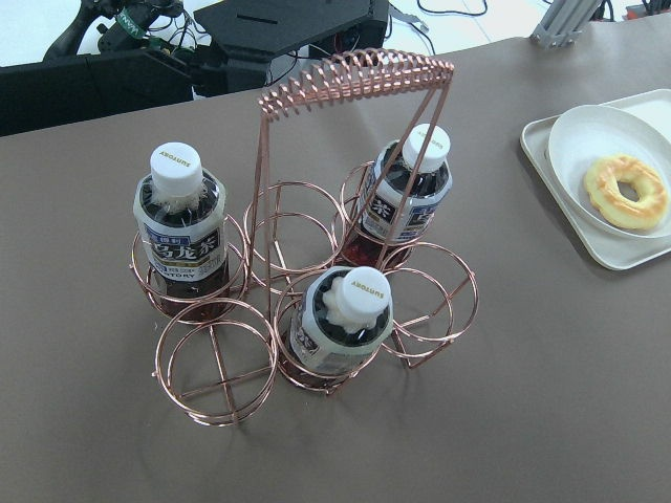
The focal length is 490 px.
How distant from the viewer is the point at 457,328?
1.697 feet

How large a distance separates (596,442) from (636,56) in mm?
607

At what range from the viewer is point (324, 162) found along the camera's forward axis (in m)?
0.58

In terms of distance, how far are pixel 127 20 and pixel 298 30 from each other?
0.22 metres

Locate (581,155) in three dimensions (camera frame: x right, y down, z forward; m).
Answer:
(0.325, -0.131, 0.645)

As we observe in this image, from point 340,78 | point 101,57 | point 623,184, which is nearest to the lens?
point 340,78

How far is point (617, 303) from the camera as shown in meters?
0.56

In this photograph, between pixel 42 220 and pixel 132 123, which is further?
pixel 132 123

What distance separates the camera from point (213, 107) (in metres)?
0.59

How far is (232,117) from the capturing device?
0.58 m

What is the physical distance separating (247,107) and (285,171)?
10.1 centimetres

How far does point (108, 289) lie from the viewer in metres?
0.47

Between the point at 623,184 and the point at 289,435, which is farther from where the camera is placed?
the point at 623,184

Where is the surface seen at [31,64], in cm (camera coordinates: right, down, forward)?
(-32.2, -20.1, 51.4)

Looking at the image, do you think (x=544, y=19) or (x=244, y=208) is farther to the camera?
(x=544, y=19)

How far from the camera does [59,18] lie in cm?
73.3

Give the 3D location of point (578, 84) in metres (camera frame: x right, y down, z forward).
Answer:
(0.352, -0.248, 0.708)

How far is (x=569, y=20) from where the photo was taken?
693mm

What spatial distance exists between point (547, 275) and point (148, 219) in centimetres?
44.2

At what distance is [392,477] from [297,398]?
112 mm

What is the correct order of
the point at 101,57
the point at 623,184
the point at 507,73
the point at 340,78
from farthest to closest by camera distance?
1. the point at 507,73
2. the point at 623,184
3. the point at 101,57
4. the point at 340,78

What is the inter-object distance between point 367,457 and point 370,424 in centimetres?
2.9

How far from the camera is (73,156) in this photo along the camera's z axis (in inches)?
20.83
